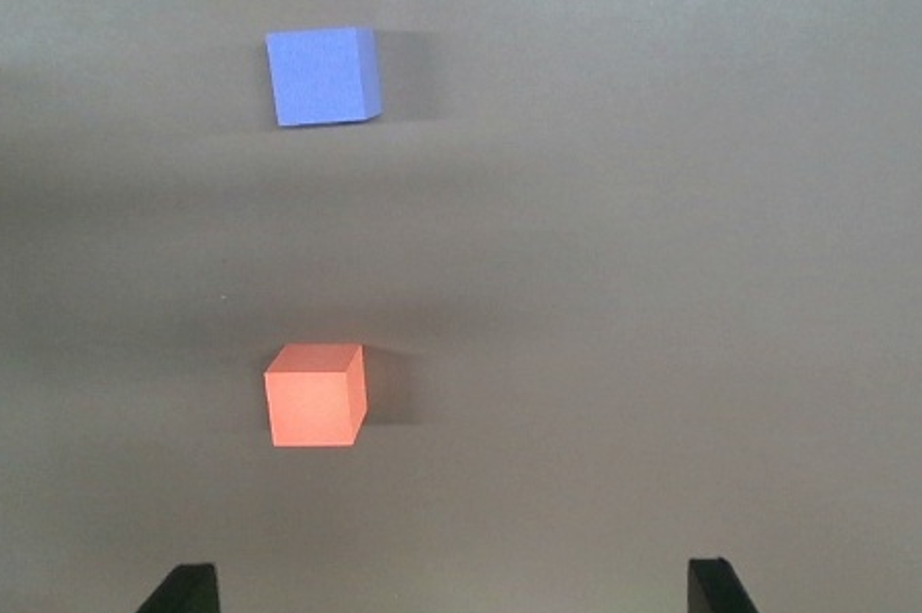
The camera is separated from the orange block at (311, 379) by 0.590 m.
The camera is separated from the blue block at (326, 66) by 0.522 m.
Getting the TCP in line with the blue block at (326, 66) takes 0.105 m left and 0.160 m up.
To reach the orange block at (311, 379), the hand has to go left.
